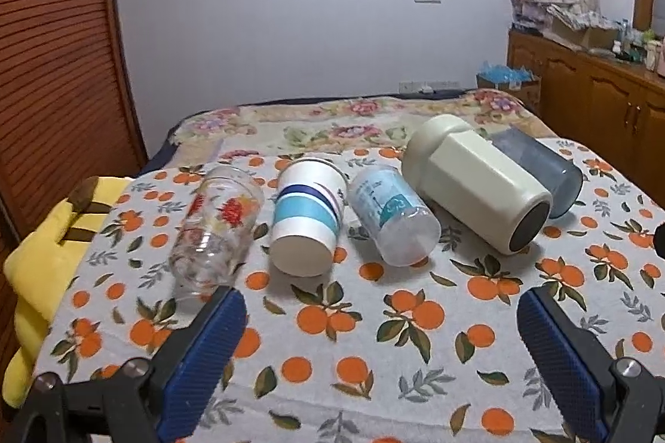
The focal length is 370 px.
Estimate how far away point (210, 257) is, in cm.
24.9
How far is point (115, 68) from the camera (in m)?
0.939
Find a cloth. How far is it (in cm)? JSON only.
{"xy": [386, 378], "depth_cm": 21.5}
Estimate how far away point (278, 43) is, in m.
1.975
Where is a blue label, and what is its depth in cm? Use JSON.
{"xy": [392, 210], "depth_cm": 28.8}
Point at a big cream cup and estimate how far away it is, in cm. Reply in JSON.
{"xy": [476, 190], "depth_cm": 30.4}
